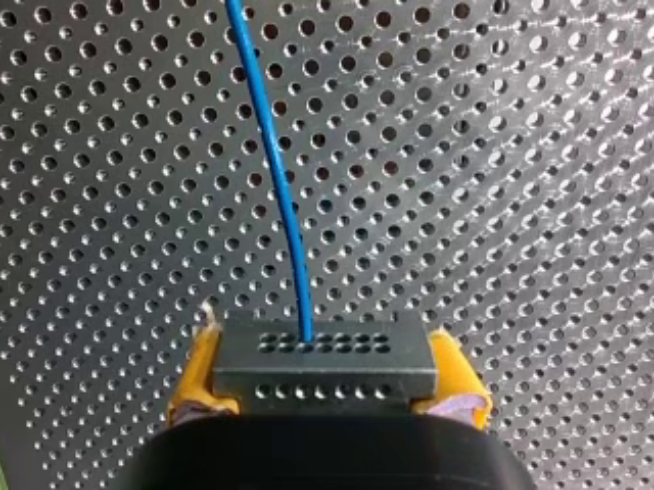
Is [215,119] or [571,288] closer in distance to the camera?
[215,119]

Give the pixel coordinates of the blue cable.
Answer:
(274, 154)

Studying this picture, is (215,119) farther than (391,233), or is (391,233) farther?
(391,233)

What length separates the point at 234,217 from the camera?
0.375 m

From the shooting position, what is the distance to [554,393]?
0.420 meters

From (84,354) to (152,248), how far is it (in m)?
0.099

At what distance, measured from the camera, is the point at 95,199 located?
0.373 metres

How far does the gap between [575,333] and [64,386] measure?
35.0cm

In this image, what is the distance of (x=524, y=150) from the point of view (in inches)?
13.91

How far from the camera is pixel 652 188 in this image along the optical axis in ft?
1.182

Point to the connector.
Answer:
(325, 354)

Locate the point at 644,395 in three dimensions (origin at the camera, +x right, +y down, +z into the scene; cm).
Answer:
(21.4, 10.1, 41.8)

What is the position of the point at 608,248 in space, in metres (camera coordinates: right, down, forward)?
(0.169, 0.002, 0.376)

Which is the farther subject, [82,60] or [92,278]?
[92,278]

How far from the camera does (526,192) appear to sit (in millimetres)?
364

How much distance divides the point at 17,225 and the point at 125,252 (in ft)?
0.222

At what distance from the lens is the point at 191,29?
0.332 metres

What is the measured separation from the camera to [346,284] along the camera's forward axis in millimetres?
391

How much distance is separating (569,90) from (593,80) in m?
0.013
